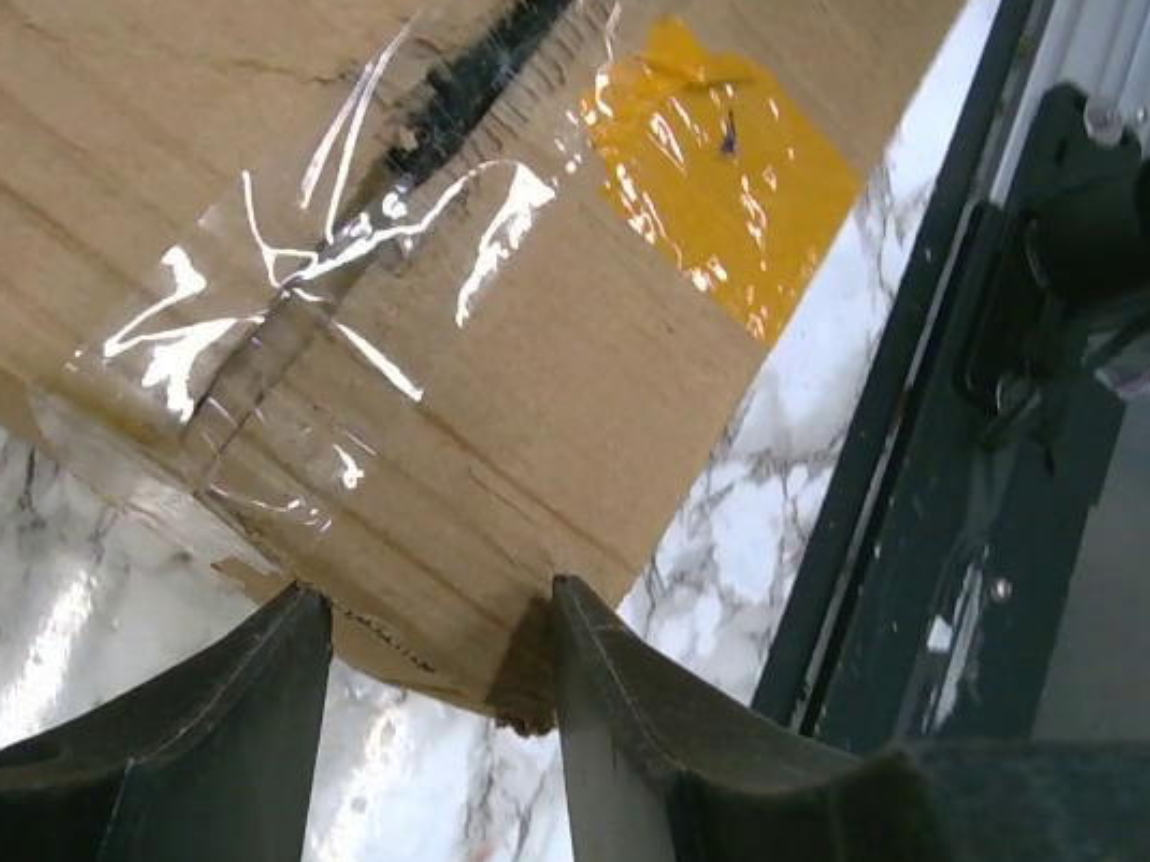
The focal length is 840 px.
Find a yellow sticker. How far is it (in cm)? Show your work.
Location: (723, 175)
Opposite edges: (608, 68), (819, 257)
Span in the image = √((819 - 608)² + (257 - 68)²) = 283 px
Real span ≈ 5.9 cm
Distance from the camera = focal length · real span / span in the image = 840 · 5.9 / 283 = 17.5 cm
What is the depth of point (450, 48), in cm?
15.4
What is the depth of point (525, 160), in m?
0.16
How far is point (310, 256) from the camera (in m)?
0.14
